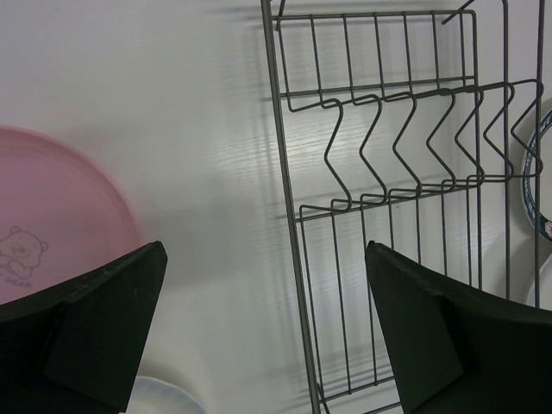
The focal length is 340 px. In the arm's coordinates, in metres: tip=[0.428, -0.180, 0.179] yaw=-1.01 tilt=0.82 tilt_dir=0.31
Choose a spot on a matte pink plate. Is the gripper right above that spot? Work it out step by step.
Matte pink plate: at (67, 222)
Where the gripper would land: (225, 213)
Error right in the image ≈ -0.129 m
Error up in the image ≈ -0.002 m
Image right, in the arm's axes = (cos(yaw), sin(yaw)) = (cos(-1.01), sin(-1.01)) = (0.532, -0.847)
Image up, in the arm's axes = (-sin(yaw), cos(yaw)) = (0.847, 0.532)
Move = error right × image right + error up × image up = -0.129 × (0.532, -0.847) + (-0.002) × (0.847, 0.532) = (-0.070, 0.108) m
Target = tip + move = (0.428, -0.180) + (-0.070, 0.108) = (0.358, -0.072) m
Length of the move = √((-0.070)² + 0.108²) = 0.129 m
Lined up (within 0.02 m)? 0.129 ≥ 0.02, so no
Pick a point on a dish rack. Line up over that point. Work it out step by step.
Dish rack: at (453, 121)
Where the gripper would land: (225, 213)
Error right in the image ≈ 0.239 m
Error up in the image ≈ 0.091 m
Image right, in the arm's axes = (cos(yaw), sin(yaw)) = (cos(-1.01), sin(-1.01)) = (0.532, -0.847)
Image up, in the arm's axes = (-sin(yaw), cos(yaw)) = (0.847, 0.532)
Move = error right × image right + error up × image up = 0.239 × (0.532, -0.847) + 0.091 × (0.847, 0.532) = (0.204, -0.154) m
Target = tip + move = (0.428, -0.180) + (0.204, -0.154) = (0.632, -0.334) m
Length of the move = √(0.204² + (-0.154)²) = 0.256 m
Already lined up (within 0.02 m)? 0.256 ≥ 0.02, so no
